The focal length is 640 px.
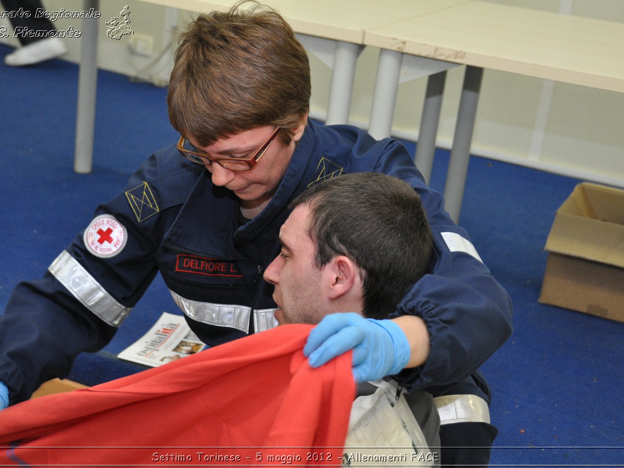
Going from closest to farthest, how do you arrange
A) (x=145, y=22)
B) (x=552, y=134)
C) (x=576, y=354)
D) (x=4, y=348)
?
(x=4, y=348)
(x=576, y=354)
(x=552, y=134)
(x=145, y=22)

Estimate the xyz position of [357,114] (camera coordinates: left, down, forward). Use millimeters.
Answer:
(-311, -821, 4434)

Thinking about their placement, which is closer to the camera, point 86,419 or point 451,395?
point 86,419

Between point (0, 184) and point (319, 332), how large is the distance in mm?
2620

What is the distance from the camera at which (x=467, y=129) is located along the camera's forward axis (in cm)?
256

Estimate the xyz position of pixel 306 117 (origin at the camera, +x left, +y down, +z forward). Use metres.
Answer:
(0.01, -0.24, 1.33)

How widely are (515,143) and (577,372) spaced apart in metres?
2.23

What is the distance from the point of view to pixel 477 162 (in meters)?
4.17

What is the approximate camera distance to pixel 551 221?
3.43 metres

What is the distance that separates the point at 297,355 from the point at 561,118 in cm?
360

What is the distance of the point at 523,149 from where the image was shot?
4.16m

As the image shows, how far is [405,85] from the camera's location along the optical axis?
436 cm

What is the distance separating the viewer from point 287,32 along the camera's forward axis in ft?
4.16

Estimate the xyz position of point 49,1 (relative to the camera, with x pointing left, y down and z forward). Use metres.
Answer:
(2.05, -1.81, 4.97)

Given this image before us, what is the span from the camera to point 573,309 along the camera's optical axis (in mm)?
2588

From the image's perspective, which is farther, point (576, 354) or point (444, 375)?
point (576, 354)

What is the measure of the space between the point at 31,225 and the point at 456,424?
2093mm

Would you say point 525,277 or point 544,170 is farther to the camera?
point 544,170

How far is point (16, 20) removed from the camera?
15.2ft

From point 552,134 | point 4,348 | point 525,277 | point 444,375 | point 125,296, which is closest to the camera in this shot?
point 444,375

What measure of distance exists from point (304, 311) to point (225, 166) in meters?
0.34

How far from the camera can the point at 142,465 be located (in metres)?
0.93

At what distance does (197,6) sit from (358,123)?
2.55 metres
